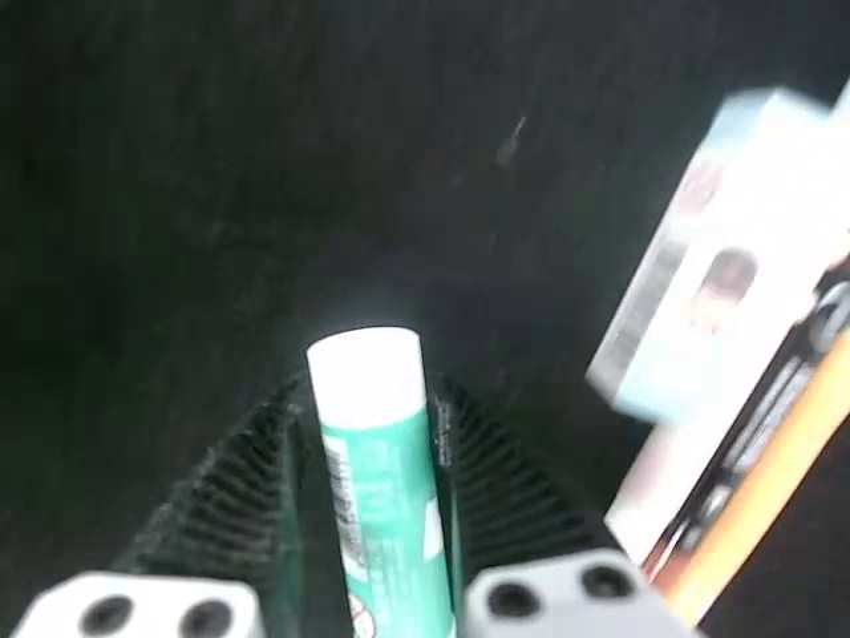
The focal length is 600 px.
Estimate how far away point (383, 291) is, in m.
0.12
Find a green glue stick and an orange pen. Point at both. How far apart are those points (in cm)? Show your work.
Green glue stick: at (375, 465), depth ≈ 11.6 cm
Orange pen: at (764, 485), depth ≈ 12.6 cm
Gap in the image plane ≈ 8.1 cm
Depth gap = 12.6 - 11.6 = 1.0 cm
Straight-line distance = √(gap in the image plane² + depth gap²) = √(8.1² + 1.0²) = 8.2 cm
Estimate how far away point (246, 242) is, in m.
0.12
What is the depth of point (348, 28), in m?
0.11
